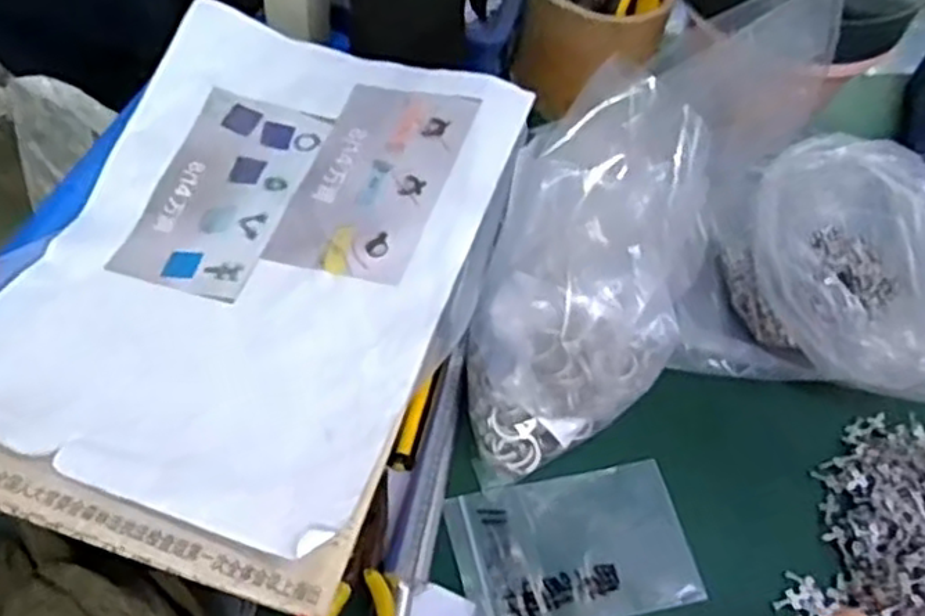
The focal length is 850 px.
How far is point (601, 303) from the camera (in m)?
0.427
